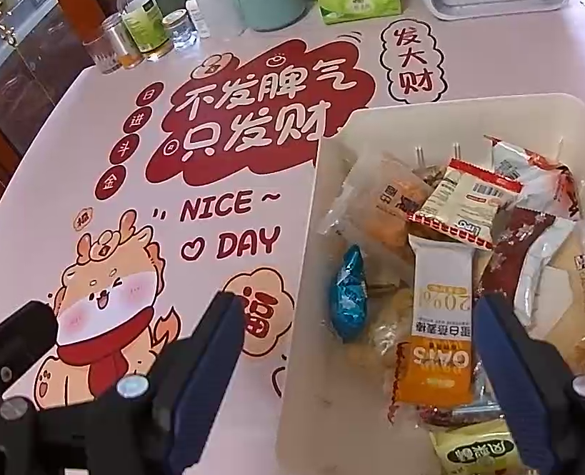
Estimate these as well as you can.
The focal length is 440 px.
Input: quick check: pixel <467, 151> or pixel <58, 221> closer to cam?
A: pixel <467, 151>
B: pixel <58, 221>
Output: A
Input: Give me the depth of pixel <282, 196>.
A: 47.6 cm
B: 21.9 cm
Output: A
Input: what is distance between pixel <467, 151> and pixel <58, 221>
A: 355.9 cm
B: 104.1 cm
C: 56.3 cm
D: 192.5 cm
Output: C
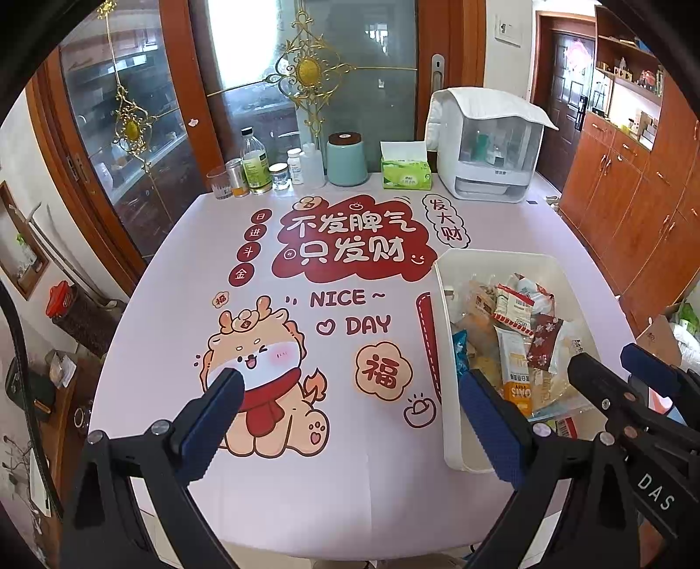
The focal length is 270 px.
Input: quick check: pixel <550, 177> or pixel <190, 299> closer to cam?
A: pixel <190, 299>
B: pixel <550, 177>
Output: A
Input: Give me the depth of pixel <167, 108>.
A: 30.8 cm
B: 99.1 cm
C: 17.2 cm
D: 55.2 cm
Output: D
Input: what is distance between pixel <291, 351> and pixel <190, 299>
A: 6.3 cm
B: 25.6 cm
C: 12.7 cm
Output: B
